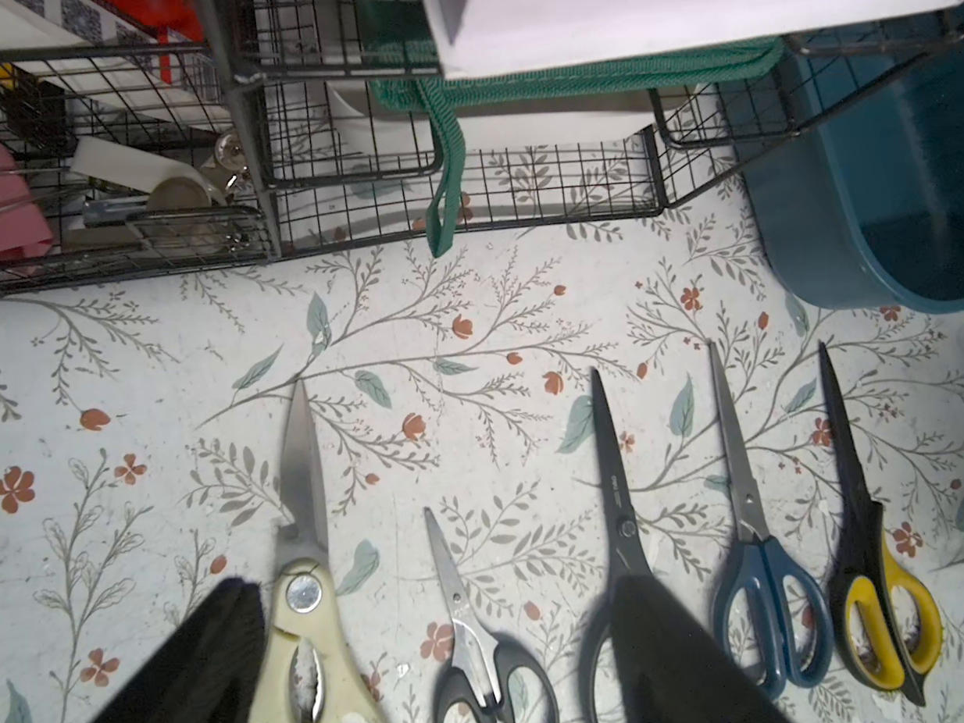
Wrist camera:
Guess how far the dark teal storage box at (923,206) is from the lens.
around 330 mm
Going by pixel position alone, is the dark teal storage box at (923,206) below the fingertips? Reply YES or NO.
NO
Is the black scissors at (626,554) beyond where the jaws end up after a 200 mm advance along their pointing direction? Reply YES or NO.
NO
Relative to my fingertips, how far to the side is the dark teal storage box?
right 311 mm
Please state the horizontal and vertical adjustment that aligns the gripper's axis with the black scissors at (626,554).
right 101 mm; down 140 mm
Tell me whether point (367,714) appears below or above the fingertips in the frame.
below
